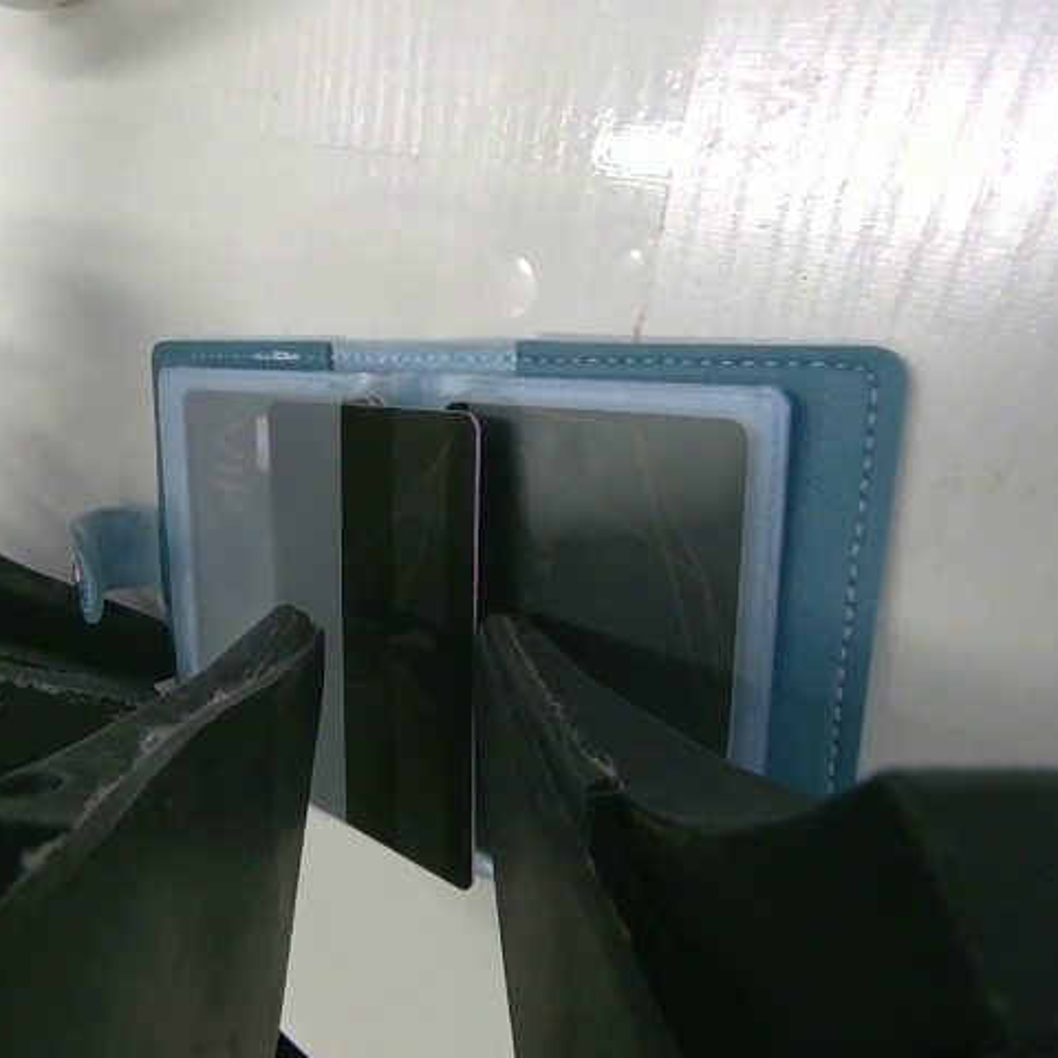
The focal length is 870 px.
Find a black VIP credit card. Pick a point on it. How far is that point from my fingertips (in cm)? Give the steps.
Where the fingertips would meet: at (401, 634), depth ≈ 14.9 cm
Black VIP credit card: at (611, 516), depth ≈ 13.3 cm
Ahead = object depth - fingertip depth = 13.3 - 14.9 = -1.6 cm
Right of the fingertips ≈ 3.3 cm
Down from the fingertips ≈ -2.0 cm
Straight-line distance = sqrt(ahead^2 + right^2 + down^2) = sqrt((-1.6)^2 + 3.3^2 + (-2.0)^2) = 4.2 cm
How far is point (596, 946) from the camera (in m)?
0.065
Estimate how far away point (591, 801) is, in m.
0.069
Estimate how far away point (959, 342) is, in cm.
10.9
